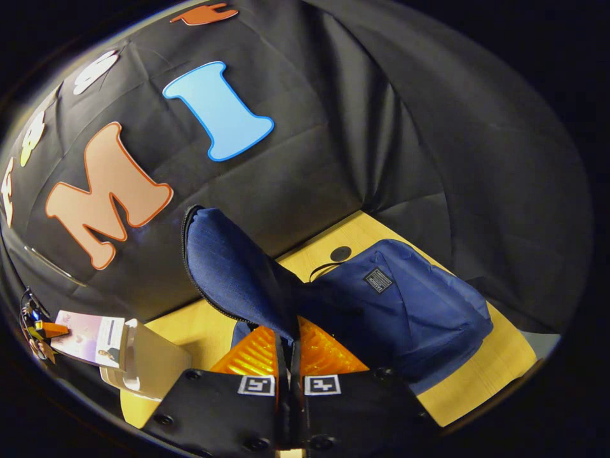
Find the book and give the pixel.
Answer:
(91, 337)

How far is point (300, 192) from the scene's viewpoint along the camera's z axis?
497 millimetres

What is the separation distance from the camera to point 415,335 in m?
0.20

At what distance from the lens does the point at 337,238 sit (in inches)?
22.42

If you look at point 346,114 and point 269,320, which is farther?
point 346,114

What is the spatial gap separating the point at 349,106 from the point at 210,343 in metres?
0.76

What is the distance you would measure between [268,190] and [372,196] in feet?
1.03

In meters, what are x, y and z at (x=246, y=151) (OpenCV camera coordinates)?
(-0.124, -0.193, 0.405)

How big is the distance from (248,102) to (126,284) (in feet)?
2.18

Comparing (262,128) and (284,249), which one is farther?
(284,249)

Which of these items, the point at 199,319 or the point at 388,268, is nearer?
the point at 388,268

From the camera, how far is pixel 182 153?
0.35 m

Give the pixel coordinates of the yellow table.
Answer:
(494,362)

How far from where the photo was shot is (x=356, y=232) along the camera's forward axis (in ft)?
1.83

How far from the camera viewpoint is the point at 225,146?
1.257 feet

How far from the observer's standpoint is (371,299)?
0.28 m

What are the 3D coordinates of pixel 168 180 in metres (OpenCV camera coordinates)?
(-0.298, -0.124, 0.366)

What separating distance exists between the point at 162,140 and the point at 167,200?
15.8cm

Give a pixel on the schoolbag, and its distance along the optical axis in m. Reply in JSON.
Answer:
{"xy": [405, 312], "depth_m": 0.235}

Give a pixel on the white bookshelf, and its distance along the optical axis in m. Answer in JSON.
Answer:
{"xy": [151, 365], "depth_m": 0.236}

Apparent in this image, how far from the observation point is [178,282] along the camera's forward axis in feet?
1.64
